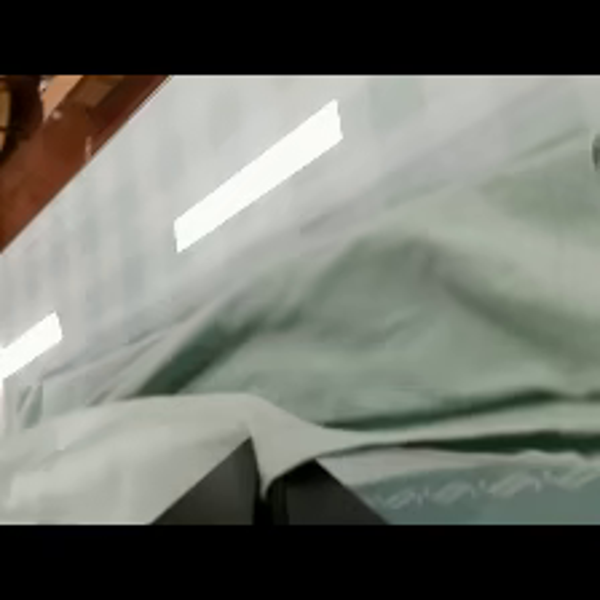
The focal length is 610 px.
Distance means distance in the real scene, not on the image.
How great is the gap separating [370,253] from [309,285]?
0.164ft

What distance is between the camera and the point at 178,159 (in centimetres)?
52.5

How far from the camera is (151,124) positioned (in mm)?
559

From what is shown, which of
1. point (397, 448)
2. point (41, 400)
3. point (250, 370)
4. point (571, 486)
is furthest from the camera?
point (41, 400)

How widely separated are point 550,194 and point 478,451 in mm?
134

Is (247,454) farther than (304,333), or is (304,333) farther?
(304,333)

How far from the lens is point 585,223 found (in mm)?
287

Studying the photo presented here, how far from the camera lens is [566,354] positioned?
0.29 meters

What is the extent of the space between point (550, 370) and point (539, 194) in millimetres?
87

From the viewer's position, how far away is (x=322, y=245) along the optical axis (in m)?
0.40

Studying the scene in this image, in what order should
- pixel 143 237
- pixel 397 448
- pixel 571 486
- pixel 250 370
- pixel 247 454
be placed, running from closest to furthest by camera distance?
pixel 247 454 < pixel 571 486 < pixel 397 448 < pixel 250 370 < pixel 143 237

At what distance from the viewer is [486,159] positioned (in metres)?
0.32

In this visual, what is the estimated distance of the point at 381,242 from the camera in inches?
14.14

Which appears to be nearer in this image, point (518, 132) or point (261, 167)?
point (518, 132)

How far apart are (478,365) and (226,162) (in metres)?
0.26

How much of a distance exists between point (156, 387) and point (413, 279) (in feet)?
0.82

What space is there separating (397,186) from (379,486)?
17.7 cm

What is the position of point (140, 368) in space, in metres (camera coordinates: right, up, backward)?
(-0.103, -0.029, -0.530)

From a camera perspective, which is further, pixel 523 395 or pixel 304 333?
pixel 304 333

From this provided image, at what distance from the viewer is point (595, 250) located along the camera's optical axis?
28.3 cm

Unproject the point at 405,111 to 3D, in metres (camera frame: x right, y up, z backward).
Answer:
(0.086, 0.132, -0.361)

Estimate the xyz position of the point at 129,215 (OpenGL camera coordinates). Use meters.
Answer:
(-0.122, 0.112, -0.577)

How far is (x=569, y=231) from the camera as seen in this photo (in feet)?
0.96
